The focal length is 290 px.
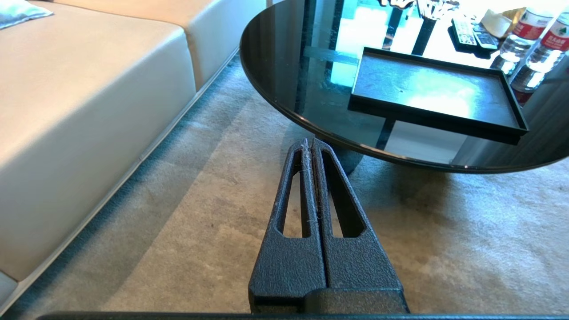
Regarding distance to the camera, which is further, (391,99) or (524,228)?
(524,228)

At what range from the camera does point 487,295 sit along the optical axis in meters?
0.803

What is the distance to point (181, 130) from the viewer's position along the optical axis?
123.4 cm

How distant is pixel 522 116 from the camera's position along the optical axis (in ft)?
1.995

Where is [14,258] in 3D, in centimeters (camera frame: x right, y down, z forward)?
(-54.3, 18.6, 58.1)

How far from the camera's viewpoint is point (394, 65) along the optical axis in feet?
2.473

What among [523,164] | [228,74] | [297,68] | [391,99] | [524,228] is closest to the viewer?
[523,164]

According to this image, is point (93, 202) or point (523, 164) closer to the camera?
point (523, 164)

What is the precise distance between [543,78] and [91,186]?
119.8 centimetres

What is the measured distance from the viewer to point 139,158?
2.947 ft

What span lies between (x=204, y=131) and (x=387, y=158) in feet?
2.865

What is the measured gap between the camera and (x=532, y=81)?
0.742m

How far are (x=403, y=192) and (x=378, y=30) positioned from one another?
0.551 metres

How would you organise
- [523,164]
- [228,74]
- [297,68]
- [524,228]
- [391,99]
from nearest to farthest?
[523,164], [391,99], [297,68], [524,228], [228,74]

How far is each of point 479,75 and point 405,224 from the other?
48.5 cm

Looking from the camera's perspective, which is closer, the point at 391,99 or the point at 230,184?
the point at 391,99

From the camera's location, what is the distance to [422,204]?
0.999 meters

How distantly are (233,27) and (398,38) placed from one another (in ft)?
2.499

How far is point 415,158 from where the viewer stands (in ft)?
1.769

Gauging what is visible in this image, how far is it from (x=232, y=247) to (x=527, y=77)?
36.91 inches

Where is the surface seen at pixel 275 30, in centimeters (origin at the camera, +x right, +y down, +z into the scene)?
(-2.7, -41.1, 87.2)

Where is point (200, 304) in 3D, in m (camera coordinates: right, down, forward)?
(-0.219, 0.361, 0.754)

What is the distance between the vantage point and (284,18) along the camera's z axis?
93.3 cm
